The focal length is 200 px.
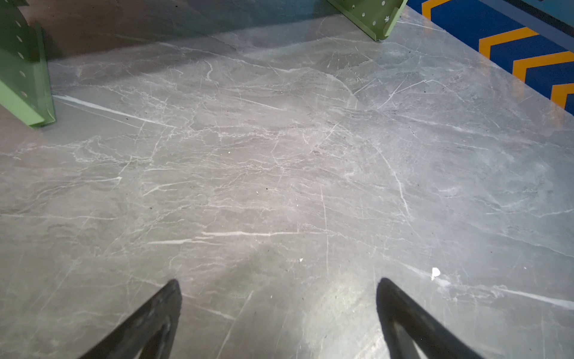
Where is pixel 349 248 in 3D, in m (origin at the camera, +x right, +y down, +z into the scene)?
(0.064, 0.063, 0.185)

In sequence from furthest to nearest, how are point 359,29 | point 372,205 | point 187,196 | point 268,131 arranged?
point 359,29 → point 268,131 → point 372,205 → point 187,196

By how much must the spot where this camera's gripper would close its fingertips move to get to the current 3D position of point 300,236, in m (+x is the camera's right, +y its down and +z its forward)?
(0.020, 0.001, 0.089)

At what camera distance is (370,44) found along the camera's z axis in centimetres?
37.2

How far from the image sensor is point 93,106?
0.706 ft

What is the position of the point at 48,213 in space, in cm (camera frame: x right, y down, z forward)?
(-18.5, 2.8, 16.1)

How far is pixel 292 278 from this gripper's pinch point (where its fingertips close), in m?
0.078

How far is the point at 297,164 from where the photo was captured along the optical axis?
22.0cm

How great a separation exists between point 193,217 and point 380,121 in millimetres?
256

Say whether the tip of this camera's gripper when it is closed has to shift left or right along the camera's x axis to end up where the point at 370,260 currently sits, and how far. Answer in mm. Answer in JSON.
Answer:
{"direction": "right", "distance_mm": 83}

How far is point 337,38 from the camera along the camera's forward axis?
0.363 meters

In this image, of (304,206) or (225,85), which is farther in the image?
(225,85)

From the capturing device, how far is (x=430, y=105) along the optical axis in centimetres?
31.0

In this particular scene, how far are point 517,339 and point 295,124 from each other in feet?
0.900

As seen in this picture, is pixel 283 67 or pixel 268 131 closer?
pixel 268 131

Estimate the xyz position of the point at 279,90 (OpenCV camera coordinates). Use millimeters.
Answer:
(-1, -107, 272)

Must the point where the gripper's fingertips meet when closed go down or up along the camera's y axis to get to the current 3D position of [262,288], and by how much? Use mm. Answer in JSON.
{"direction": "down", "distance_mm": 33}

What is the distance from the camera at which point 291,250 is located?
0.579 ft

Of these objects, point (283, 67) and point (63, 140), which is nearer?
point (63, 140)

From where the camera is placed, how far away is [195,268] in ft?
0.521

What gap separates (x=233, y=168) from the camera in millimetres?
206

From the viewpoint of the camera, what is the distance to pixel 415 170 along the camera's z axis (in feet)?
0.793

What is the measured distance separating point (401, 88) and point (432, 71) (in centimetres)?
10.1

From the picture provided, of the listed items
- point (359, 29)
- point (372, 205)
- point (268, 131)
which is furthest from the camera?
point (359, 29)

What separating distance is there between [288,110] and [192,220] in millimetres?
165

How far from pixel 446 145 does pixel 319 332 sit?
27.4 cm

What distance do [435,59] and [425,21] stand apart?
6.07 inches
